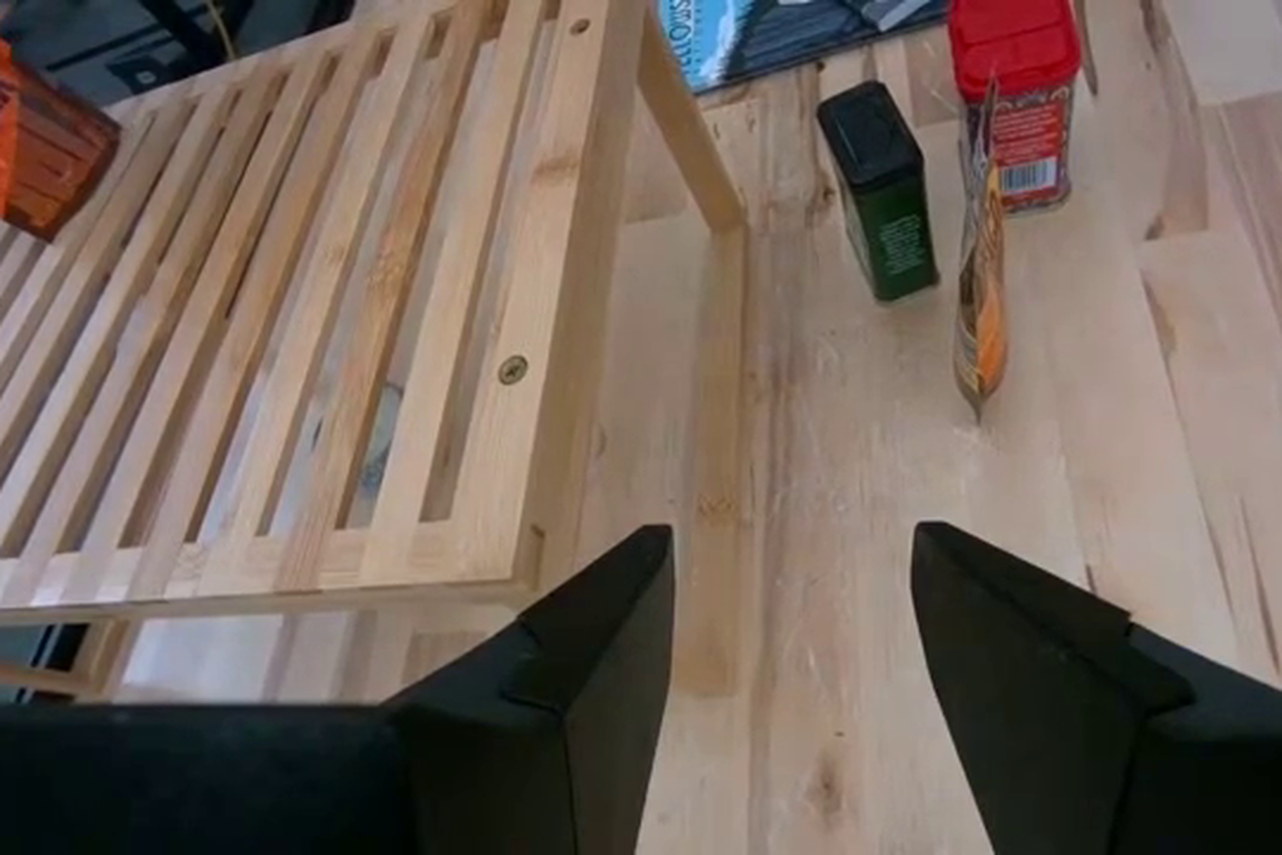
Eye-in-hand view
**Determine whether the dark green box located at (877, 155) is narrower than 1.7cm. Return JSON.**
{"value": false}

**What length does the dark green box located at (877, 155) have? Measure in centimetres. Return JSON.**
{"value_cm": 9.8}

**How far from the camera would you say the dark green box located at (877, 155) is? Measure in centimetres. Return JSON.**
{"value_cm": 32.0}

